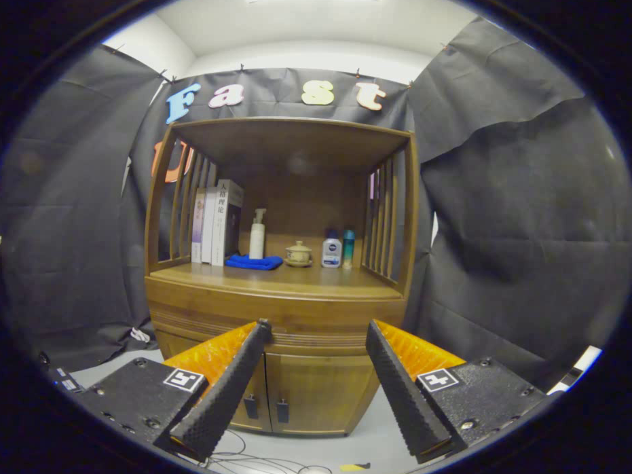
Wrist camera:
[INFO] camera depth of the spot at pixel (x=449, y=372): 0.061 meters
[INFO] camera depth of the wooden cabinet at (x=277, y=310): 0.380 meters
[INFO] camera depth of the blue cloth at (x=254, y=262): 0.594 meters
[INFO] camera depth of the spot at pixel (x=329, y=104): 1.080 meters
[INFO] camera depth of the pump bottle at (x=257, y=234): 0.691 meters
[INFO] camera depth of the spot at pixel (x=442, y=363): 0.075 meters
